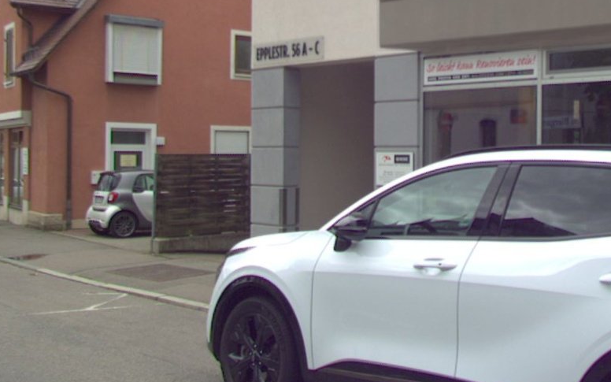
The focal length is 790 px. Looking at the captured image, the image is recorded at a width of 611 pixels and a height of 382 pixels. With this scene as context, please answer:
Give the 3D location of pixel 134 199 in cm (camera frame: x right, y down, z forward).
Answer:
(-386, 18, 1851)

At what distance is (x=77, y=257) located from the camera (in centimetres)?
1453

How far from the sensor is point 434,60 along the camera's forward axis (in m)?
9.20

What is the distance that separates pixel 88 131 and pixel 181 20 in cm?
391

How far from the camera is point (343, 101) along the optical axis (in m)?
12.3

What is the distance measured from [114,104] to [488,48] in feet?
47.3

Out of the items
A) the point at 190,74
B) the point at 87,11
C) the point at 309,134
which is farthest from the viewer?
the point at 190,74

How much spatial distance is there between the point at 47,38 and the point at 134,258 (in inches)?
395

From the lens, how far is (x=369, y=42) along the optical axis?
9.88 meters

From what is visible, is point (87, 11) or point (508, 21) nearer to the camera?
point (508, 21)

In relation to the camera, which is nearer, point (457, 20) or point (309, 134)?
point (457, 20)

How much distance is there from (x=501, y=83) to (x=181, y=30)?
591 inches

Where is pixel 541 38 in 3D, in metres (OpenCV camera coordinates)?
(2.53, -1.58, 8.13)

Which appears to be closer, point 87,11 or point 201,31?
point 87,11

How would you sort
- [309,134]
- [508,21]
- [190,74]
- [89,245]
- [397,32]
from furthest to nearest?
[190,74] → [89,245] → [309,134] → [397,32] → [508,21]

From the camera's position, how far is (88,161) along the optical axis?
20905mm

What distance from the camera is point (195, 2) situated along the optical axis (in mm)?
22239

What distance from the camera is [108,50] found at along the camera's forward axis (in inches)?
821

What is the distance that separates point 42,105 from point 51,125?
2.41ft

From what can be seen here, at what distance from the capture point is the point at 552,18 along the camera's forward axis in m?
7.84

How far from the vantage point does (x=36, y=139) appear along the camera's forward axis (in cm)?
2127

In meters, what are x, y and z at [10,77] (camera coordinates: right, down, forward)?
(-8.09, -3.08, 22.58)

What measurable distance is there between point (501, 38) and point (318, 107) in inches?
160
